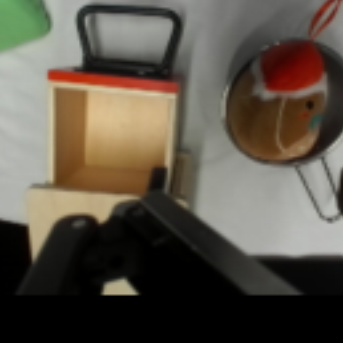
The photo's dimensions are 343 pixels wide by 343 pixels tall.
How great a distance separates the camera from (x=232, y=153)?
1.266ft

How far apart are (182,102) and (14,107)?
0.659 ft

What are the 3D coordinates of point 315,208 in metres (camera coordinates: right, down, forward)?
(0.183, 0.047, 0.409)

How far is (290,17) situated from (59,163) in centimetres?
28.0

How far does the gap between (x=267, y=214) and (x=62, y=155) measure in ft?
0.853

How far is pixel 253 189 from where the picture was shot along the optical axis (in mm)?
407

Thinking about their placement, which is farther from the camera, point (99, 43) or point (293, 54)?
point (99, 43)

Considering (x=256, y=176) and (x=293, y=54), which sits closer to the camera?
(x=293, y=54)

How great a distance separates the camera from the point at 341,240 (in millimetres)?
427

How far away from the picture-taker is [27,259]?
49.1cm

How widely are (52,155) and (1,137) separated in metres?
0.142

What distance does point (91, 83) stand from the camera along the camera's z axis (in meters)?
0.281

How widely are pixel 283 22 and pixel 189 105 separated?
13.3 cm

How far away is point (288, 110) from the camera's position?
0.874ft

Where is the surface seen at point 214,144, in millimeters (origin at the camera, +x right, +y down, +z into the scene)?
(51, -32, 384)

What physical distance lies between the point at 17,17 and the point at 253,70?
237 millimetres

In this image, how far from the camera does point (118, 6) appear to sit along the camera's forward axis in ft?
0.976

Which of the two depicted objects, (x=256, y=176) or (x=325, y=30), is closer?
(x=325, y=30)

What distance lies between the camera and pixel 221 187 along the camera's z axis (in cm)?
40.9

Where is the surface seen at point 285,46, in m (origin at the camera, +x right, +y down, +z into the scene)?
(0.101, -0.111, 0.268)

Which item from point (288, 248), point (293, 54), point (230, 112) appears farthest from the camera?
point (288, 248)

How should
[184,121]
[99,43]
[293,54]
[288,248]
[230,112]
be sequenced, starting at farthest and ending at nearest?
[288,248] > [184,121] > [99,43] > [230,112] > [293,54]

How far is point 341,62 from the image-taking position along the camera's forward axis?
28.7 centimetres
